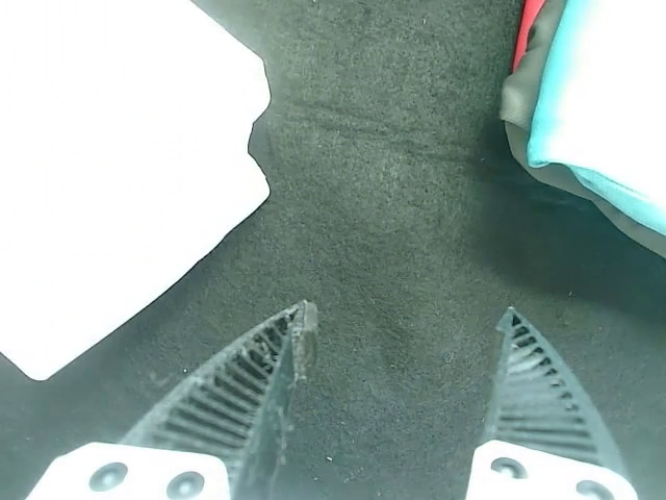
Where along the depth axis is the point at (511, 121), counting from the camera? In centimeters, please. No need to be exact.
20cm.

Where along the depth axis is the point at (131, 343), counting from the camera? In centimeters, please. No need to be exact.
21cm.

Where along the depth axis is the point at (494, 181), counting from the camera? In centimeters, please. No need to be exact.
23cm.

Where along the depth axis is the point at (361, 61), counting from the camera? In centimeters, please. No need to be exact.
23cm.

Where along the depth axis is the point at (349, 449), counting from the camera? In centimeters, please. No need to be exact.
21cm.

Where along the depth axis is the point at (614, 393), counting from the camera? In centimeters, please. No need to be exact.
23cm.

